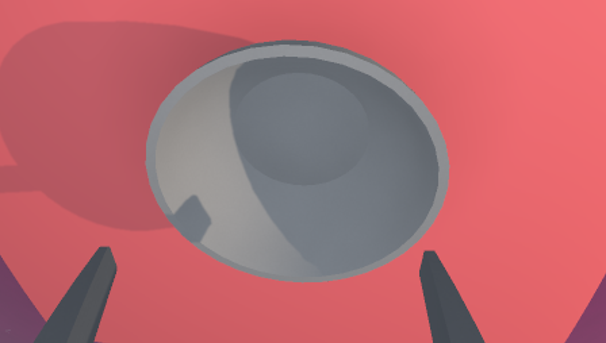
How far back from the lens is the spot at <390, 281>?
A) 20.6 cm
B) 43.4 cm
A
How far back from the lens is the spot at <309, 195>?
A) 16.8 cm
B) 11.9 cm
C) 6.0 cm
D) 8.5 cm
A
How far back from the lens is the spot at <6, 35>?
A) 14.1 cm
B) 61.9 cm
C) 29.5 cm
A
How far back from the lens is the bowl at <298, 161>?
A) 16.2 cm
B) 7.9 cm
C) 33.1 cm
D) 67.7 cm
A
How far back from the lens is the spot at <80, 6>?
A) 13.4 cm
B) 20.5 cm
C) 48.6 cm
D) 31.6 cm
A
